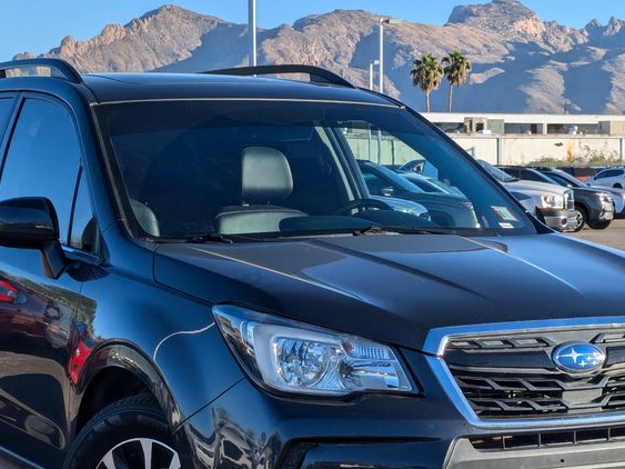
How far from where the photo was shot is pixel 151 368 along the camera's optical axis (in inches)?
157

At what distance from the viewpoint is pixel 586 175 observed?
72356 mm

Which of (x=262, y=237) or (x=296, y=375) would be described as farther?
(x=262, y=237)

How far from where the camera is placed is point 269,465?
3592mm

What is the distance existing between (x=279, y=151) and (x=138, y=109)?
548 mm

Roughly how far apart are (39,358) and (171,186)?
76cm

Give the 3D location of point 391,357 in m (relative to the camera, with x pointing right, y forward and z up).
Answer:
(0.21, 3.68, -0.33)

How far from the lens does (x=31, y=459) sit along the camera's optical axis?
4893 millimetres

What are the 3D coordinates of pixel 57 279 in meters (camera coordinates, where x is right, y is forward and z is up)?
(-0.87, 4.66, -0.15)

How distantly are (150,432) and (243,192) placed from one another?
118 centimetres

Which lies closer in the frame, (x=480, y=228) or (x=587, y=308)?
(x=587, y=308)

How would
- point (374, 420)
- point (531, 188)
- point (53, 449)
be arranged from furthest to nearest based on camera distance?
point (531, 188) → point (53, 449) → point (374, 420)

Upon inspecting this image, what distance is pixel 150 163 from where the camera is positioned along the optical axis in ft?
16.0

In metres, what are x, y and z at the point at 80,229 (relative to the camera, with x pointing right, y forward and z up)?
(-0.80, 4.73, 0.02)

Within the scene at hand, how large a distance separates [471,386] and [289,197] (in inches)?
60.7

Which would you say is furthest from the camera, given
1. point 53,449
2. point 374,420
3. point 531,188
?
point 531,188

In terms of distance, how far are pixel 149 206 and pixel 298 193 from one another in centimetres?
62

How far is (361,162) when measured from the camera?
561 centimetres

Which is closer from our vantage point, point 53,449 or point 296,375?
point 296,375

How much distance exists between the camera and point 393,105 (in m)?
5.90

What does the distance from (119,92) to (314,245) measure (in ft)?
3.67

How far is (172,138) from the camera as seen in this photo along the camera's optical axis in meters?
5.01

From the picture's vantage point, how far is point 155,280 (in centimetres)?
419
